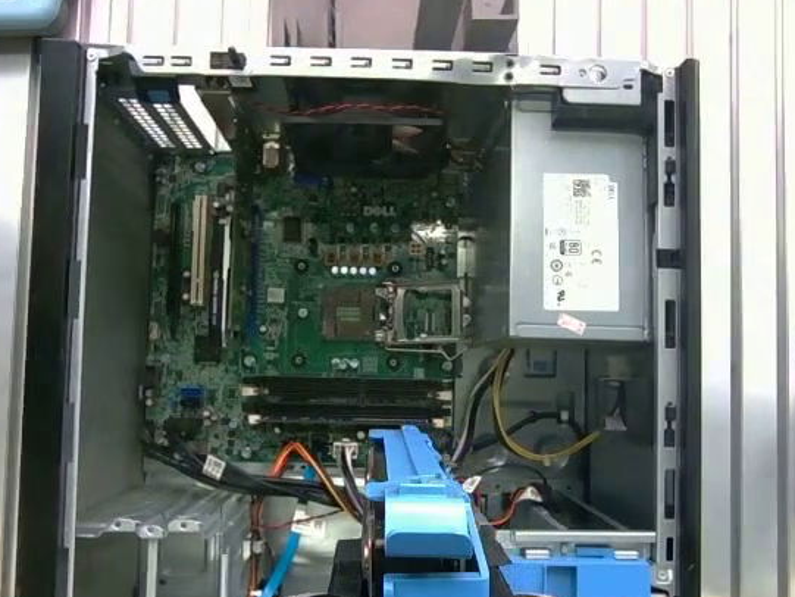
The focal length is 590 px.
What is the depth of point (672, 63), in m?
0.50
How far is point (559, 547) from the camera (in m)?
0.32
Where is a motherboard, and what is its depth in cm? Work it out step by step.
Pixel: (307, 313)
Edge pixels: (152, 302), (464, 322)
Apparent span = sqrt((464 - 152)**2 + (322 - 302)**2) = 313 px
Physical span ~ 24.5 cm
Distance = focal length * physical span / apparent span = 590 * 24.5 / 313 = 46.2 cm
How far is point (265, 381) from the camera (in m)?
0.45
